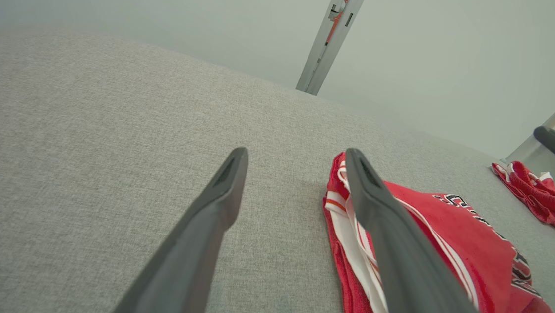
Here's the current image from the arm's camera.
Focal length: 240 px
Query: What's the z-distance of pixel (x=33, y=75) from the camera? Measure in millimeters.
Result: 245 mm
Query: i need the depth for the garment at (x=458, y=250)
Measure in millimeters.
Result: 203 mm
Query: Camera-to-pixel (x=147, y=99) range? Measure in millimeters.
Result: 269 mm
